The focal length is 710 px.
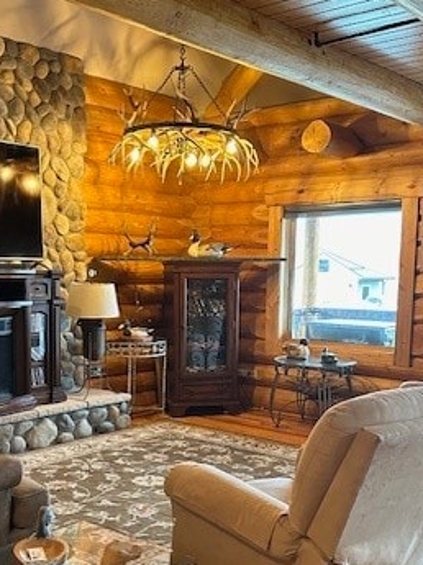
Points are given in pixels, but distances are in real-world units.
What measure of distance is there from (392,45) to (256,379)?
364cm

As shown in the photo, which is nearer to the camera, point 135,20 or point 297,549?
point 297,549

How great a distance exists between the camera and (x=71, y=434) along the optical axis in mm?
5515

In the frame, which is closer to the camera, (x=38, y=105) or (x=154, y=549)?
(x=154, y=549)

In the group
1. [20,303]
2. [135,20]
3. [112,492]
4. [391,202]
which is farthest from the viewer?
[391,202]

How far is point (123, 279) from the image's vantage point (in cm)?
678

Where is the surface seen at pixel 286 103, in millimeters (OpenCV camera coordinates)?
(700, -1692, 7000)

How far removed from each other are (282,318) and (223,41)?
3586 mm

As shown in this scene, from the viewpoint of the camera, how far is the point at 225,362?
684 cm

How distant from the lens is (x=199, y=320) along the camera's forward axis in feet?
22.1

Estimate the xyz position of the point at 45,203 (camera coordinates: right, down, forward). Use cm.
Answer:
(-139, -65, 591)

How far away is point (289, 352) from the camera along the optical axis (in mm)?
6486

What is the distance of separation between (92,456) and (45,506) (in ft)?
7.16

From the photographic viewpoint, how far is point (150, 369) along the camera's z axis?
6.93 metres

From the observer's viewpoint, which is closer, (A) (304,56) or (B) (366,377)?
(A) (304,56)

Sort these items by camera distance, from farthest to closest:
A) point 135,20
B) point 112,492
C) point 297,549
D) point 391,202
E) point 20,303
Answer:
point 391,202
point 20,303
point 112,492
point 135,20
point 297,549

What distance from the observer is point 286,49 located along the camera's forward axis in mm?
4269

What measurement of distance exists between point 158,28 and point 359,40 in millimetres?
1394

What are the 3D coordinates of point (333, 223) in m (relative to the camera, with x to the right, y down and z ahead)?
(1.14, -0.54, 6.86)

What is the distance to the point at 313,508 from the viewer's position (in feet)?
7.16

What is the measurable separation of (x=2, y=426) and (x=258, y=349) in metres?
2.98

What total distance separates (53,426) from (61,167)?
7.21 ft

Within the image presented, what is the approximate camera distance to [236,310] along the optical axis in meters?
6.81
